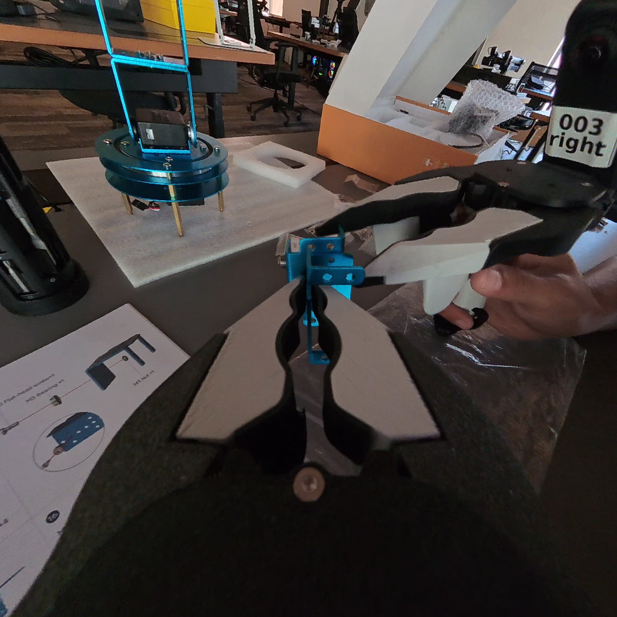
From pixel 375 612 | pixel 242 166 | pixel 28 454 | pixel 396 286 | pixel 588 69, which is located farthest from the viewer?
pixel 242 166

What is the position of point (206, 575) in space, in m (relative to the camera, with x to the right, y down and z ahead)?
(-0.015, 0.040, 0.042)

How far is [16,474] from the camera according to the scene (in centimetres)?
15.1

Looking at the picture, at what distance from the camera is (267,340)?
0.092 metres

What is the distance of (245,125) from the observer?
2.989 m

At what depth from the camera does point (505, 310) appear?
0.209 metres

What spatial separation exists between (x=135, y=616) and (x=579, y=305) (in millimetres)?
254

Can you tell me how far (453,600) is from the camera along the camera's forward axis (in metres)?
0.039

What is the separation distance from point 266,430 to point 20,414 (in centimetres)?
19.4

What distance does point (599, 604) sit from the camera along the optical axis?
0.148m

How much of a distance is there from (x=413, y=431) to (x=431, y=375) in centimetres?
2.0

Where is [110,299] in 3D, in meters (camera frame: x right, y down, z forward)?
(-0.168, -0.008, 0.239)

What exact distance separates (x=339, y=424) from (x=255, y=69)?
3910 mm

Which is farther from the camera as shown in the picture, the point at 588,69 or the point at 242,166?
the point at 242,166

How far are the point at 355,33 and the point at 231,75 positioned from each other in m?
3.191

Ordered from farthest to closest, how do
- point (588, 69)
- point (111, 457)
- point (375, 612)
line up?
point (588, 69) > point (111, 457) > point (375, 612)

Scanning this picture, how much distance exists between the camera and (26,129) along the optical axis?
6.976 ft

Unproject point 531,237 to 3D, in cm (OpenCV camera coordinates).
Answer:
(10.7, -3.4, 13.0)

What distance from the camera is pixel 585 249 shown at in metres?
0.443

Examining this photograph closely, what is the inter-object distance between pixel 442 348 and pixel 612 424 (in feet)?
0.473

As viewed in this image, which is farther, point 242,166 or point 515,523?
point 242,166

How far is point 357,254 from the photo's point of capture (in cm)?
33.8
